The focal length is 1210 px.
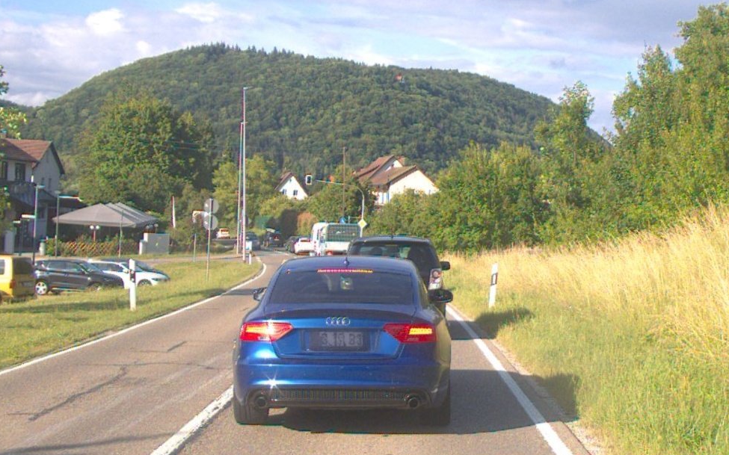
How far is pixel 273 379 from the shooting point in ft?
30.5

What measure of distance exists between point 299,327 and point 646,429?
9.05ft

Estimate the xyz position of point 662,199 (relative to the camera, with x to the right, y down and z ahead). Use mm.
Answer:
(7451, -665, 29674)

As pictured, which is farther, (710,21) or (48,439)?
(710,21)

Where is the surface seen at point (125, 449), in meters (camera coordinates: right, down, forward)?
(-1.72, 1.54, 8.93)

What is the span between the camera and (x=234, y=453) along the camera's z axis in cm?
882

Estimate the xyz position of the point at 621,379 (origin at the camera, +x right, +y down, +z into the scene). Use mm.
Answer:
(2567, 1447, 11886)

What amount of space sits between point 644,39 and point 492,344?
18.0 meters

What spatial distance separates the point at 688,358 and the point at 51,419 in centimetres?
644

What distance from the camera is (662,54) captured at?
137 ft

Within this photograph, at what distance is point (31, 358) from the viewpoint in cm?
1634

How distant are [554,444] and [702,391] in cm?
197

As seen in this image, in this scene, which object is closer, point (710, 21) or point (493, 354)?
point (493, 354)

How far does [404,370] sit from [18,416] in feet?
11.8

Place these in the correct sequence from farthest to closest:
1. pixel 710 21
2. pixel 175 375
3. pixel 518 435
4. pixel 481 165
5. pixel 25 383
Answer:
pixel 481 165 → pixel 710 21 → pixel 175 375 → pixel 25 383 → pixel 518 435

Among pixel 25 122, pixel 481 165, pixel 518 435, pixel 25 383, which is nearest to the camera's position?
pixel 518 435

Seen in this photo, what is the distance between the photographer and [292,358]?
368 inches

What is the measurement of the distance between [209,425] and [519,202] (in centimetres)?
7027

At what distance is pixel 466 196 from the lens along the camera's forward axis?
6813 centimetres

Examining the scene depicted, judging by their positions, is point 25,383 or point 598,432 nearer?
point 598,432

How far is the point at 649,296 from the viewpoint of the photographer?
1850 cm

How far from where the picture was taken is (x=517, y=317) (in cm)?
2092

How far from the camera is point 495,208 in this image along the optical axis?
6703cm
